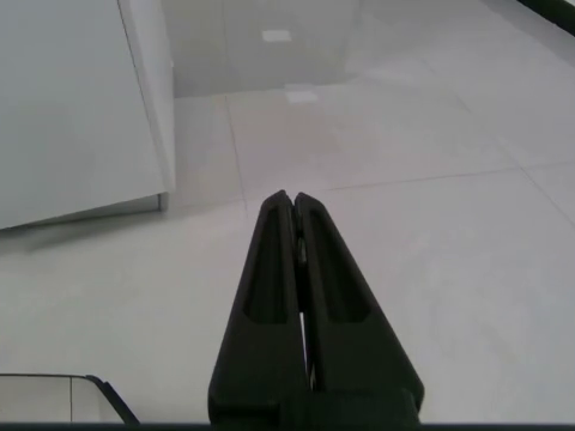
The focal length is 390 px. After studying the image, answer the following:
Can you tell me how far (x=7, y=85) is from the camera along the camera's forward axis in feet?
1.91

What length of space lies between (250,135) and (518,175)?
71.0cm

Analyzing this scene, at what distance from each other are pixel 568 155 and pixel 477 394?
747 mm

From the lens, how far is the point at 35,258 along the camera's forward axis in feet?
2.70

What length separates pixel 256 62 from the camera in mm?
1213

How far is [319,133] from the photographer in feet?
3.63

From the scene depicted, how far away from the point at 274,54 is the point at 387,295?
823 millimetres

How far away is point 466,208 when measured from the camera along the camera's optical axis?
0.94 m

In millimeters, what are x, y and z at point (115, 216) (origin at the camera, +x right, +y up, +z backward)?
(-412, -2, -901)

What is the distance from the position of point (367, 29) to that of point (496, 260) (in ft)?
3.48

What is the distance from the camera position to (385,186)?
38.54 inches

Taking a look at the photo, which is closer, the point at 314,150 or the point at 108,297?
the point at 108,297

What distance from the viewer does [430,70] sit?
4.343ft

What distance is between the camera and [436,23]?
5.098ft

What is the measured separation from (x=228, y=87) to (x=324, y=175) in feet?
1.62

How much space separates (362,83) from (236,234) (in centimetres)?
71.4

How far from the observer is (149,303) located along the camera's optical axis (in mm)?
762

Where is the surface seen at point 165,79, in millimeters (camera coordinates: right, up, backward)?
(-293, 327, -911)

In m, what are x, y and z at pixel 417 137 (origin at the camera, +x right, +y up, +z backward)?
(0.363, 0.220, -1.103)

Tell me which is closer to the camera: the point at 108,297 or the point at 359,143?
the point at 108,297

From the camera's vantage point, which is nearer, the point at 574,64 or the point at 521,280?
the point at 521,280
